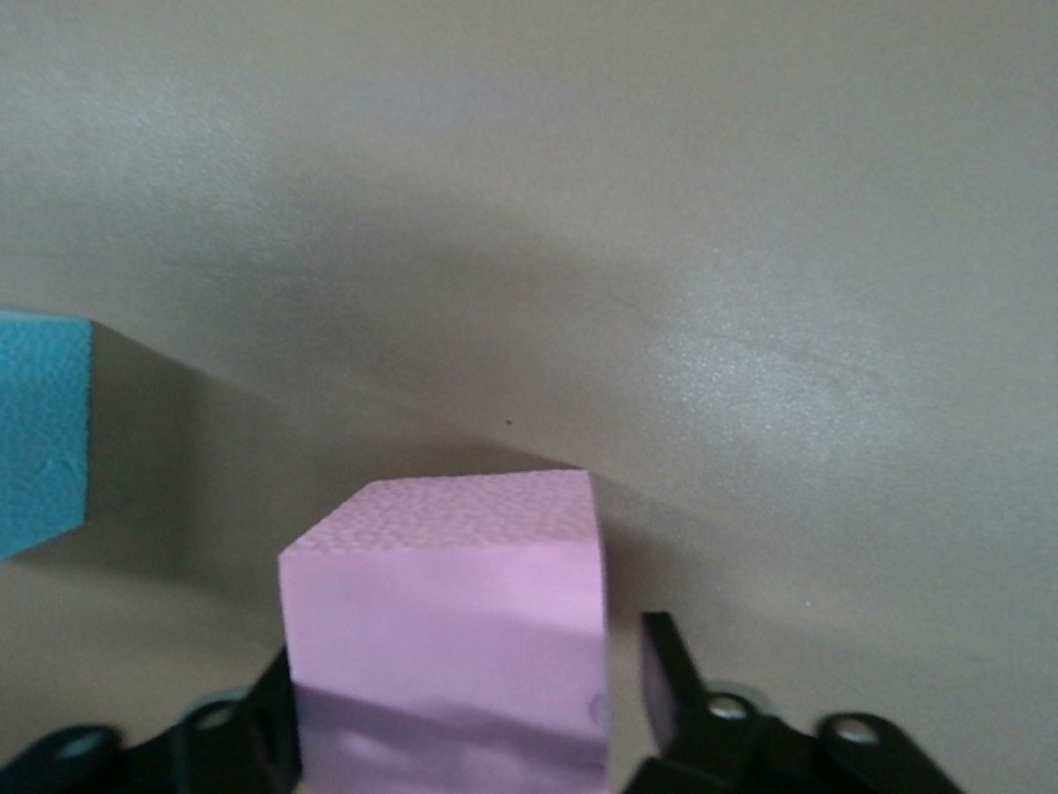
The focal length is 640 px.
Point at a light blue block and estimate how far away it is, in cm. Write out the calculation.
Pixel: (43, 429)
Edge pixels: (46, 316), (46, 541)
Apparent size = 541 - 316 = 225 px
Real size ≈ 6.0 cm
Distance from the camera = focal length * real size / apparent size = 640 * 6.0 / 225 = 17.1 cm
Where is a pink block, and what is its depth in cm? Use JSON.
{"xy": [445, 629], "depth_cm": 11.2}
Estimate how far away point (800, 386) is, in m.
0.17
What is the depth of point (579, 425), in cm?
17.4
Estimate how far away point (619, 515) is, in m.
0.18
